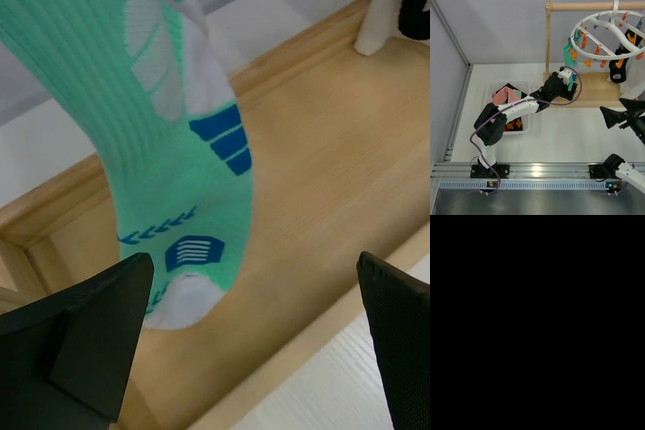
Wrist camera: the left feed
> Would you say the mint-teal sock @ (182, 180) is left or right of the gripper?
It's left for the mint-teal sock @ (182, 180).
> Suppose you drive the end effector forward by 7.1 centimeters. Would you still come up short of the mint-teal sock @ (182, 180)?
No.
